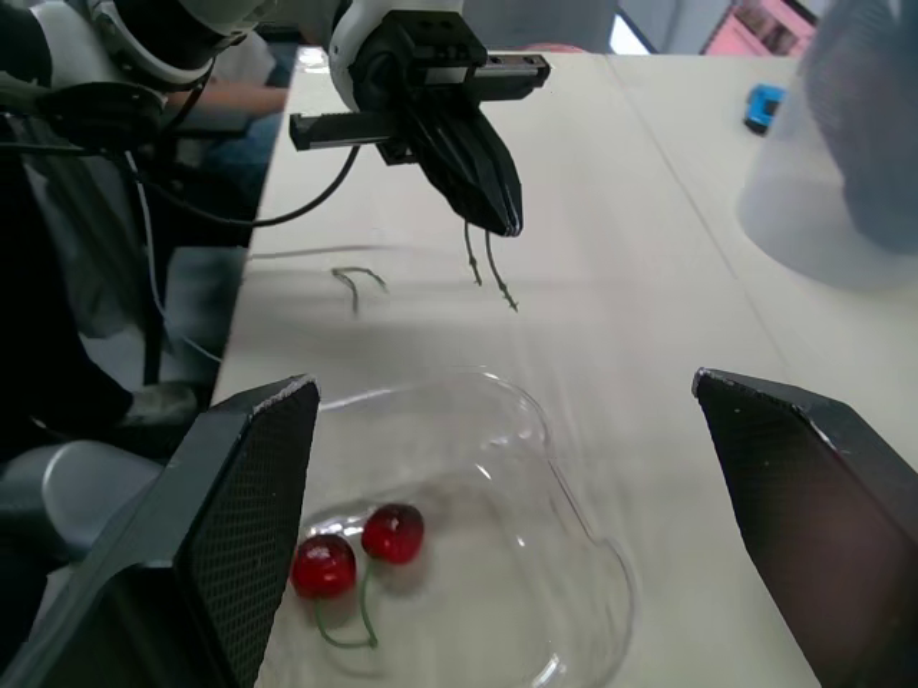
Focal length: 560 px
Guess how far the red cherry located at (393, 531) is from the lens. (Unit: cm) 27.7
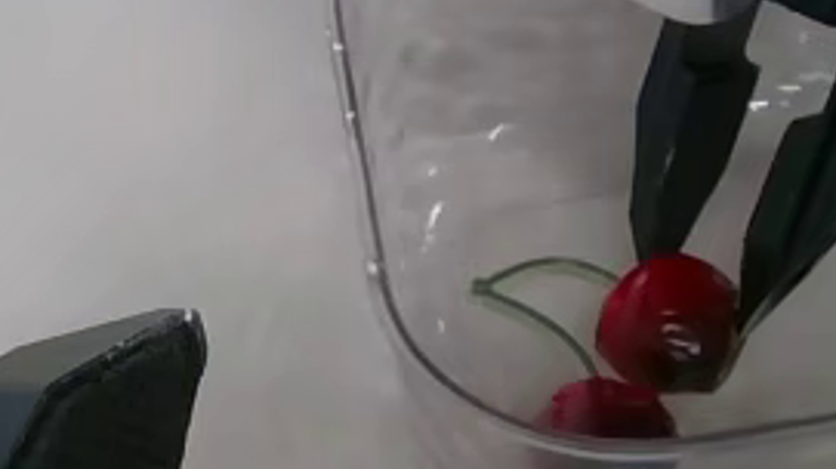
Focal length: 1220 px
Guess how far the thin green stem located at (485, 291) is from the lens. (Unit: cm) 28.1
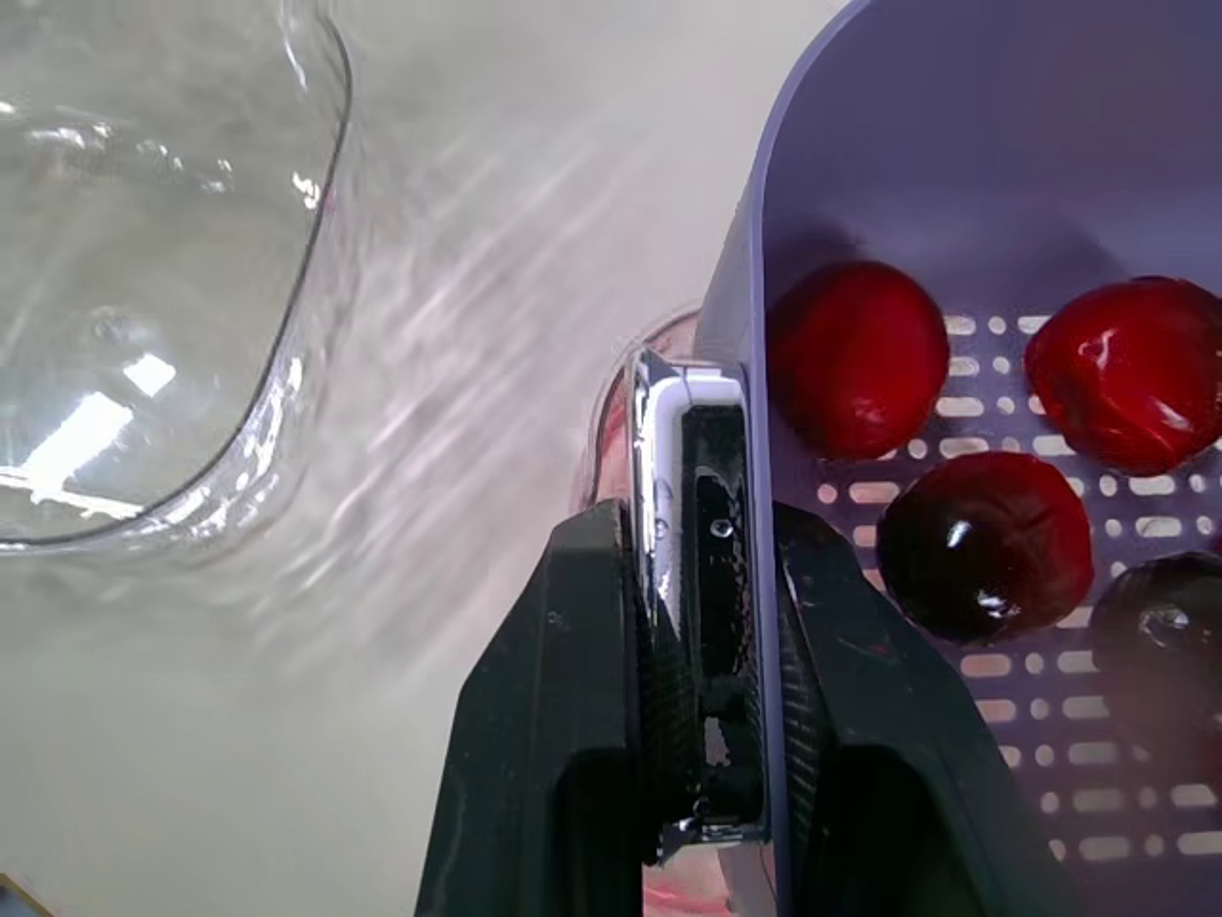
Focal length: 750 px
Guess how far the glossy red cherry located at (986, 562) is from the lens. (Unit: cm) 10.8
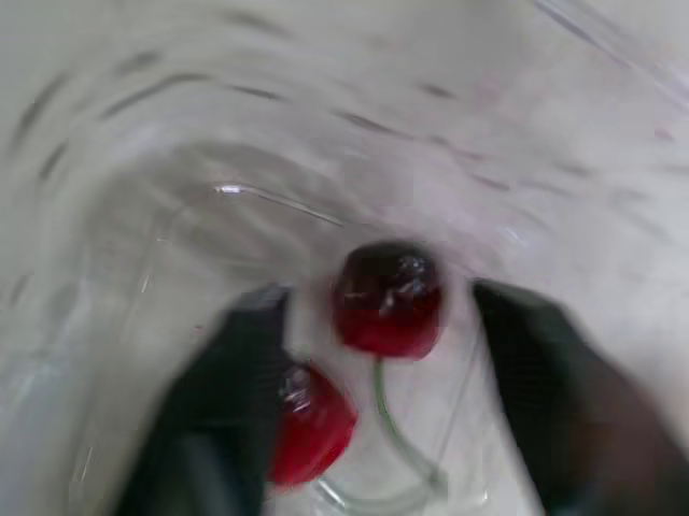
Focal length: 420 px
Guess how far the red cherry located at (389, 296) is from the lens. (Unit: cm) 10.8
